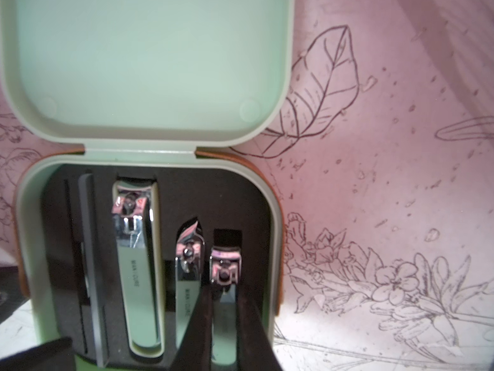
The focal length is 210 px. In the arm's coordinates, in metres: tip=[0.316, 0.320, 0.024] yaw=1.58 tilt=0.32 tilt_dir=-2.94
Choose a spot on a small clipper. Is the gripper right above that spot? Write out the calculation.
Small clipper: at (224, 267)
Spot straight below the gripper: (225, 298)
Error right in the picture ≈ 0.000 m
Error up in the picture ≈ 0.016 m
Picture right, in the arm's axes = (cos(yaw), sin(yaw)) = (cos(1.58), sin(1.58)) = (-0.009, 1.000)
Picture up, in the arm's axes = (-sin(yaw), cos(yaw)) = (-1.000, -0.009)
Move = error right * picture right + error up * picture up = 0.000 * (-0.009, 1.000) + 0.016 * (-1.000, -0.009) = (-0.016, 0.000) m
New position = tip + move = (0.316, 0.320) + (-0.016, 0.000) = (0.300, 0.320) m
Distance to move = sqrt((-0.016)^2 + 0.000^2) = 0.016 m
Lined up (within 0.02 m)? 0.016 < 0.02, so yes
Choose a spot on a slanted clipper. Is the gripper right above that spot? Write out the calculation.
Slanted clipper: at (188, 270)
Spot straight below the gripper: (225, 298)
Error right in the picture ≈ -0.016 m
Error up in the picture ≈ 0.014 m
Picture right, in the arm's axes = (cos(yaw), sin(yaw)) = (cos(1.58), sin(1.58)) = (-0.009, 1.000)
Picture up, in the arm's axes = (-sin(yaw), cos(yaw)) = (-1.000, -0.009)
Move = error right * picture right + error up * picture up = -0.016 * (-0.009, 1.000) + 0.014 * (-1.000, -0.009) = (-0.014, -0.016) m
New position = tip + move = (0.316, 0.320) + (-0.014, -0.016) = (0.302, 0.304) m
Distance to move = sqrt((-0.014)^2 + (-0.016)^2) = 0.021 m
Lined up (within 0.02 m)? 0.021 >= 0.02, so no
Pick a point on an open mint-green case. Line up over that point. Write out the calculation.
Open mint-green case: at (145, 65)
Spot straight below the gripper: (225, 298)
Error right in the picture ≈ -0.033 m
Error up in the picture ≈ 0.091 m
Picture right, in the arm's axes = (cos(yaw), sin(yaw)) = (cos(1.58), sin(1.58)) = (-0.009, 1.000)
Picture up, in the arm's axes = (-sin(yaw), cos(yaw)) = (-1.000, -0.009)
Move = error right * picture right + error up * picture up = -0.033 * (-0.009, 1.000) + 0.091 * (-1.000, -0.009) = (-0.091, -0.034) m
New position = tip + move = (0.316, 0.320) + (-0.091, -0.034) = (0.225, 0.286) m
Distance to move = sqrt((-0.091)^2 + (-0.034)^2) = 0.097 m
Lined up before the move (within 0.02 m)? 0.097 >= 0.02, so no
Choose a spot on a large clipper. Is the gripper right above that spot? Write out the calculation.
Large clipper: at (137, 270)
Spot straight below the gripper: (225, 298)
Error right in the picture ≈ -0.037 m
Error up in the picture ≈ 0.013 m
Picture right, in the arm's axes = (cos(yaw), sin(yaw)) = (cos(1.58), sin(1.58)) = (-0.009, 1.000)
Picture up, in the arm's axes = (-sin(yaw), cos(yaw)) = (-1.000, -0.009)
Move = error right * picture right + error up * picture up = -0.037 * (-0.009, 1.000) + 0.013 * (-1.000, -0.009) = (-0.013, -0.037) m
New position = tip + move = (0.316, 0.320) + (-0.013, -0.037) = (0.303, 0.283) m
Distance to move = sqrt((-0.013)^2 + (-0.037)^2) = 0.039 m
Lined up (within 0.02 m)? 0.039 >= 0.02, so no
